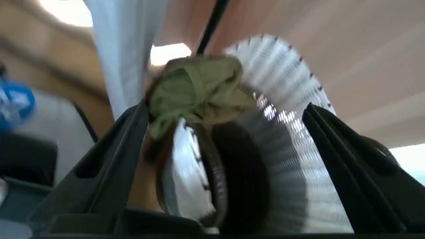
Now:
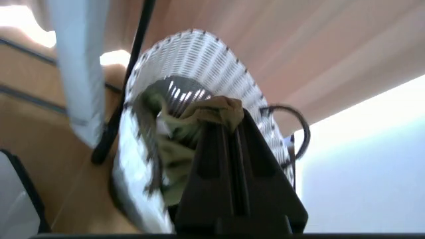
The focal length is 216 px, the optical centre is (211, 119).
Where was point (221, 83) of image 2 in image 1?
[287, 97]
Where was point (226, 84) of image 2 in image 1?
[293, 99]
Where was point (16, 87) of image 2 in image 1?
[89, 76]
